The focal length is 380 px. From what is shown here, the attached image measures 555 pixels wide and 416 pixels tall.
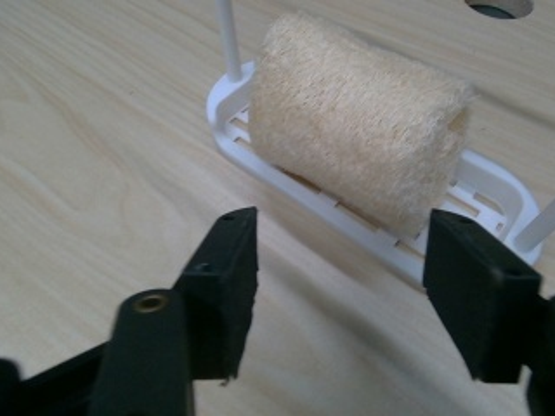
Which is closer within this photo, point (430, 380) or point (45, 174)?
point (430, 380)

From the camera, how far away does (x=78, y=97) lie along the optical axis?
21.8 cm

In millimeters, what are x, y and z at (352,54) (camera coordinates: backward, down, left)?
(-134, -55, -27)

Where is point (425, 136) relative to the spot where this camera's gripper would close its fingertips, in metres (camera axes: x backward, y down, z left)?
(-0.008, -0.030, -0.031)

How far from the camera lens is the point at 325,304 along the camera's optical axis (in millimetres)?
149

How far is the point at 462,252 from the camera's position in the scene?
7.9cm

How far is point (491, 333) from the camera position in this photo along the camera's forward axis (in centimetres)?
6.9

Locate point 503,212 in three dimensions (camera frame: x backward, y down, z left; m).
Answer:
(-0.164, 0.002, -0.103)

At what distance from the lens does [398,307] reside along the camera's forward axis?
5.79 inches

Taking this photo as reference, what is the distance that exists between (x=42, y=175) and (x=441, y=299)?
18.8 cm

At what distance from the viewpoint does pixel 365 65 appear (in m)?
0.131

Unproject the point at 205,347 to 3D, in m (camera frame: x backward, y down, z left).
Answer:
(-0.074, 0.027, 0.014)

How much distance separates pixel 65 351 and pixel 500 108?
238mm

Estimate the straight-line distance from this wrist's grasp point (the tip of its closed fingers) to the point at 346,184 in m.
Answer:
0.034

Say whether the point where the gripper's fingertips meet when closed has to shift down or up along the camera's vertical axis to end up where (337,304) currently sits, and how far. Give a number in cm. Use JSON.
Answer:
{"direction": "down", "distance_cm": 3.2}

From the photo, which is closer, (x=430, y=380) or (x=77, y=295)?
(x=430, y=380)

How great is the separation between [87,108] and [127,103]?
21mm

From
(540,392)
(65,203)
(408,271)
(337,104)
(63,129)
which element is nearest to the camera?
(540,392)

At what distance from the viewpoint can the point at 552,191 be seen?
172 millimetres

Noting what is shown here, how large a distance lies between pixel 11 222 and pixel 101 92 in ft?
0.282

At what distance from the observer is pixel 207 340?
2.90 inches

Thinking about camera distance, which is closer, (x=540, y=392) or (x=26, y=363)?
(x=540, y=392)

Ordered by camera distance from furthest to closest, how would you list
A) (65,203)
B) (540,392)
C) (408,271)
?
(65,203) → (408,271) → (540,392)

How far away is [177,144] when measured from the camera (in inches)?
7.74

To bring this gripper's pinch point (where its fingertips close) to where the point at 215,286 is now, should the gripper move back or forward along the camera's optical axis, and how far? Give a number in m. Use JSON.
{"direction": "back", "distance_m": 0.041}

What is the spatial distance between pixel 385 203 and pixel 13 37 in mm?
261

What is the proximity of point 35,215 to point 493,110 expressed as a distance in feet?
0.782
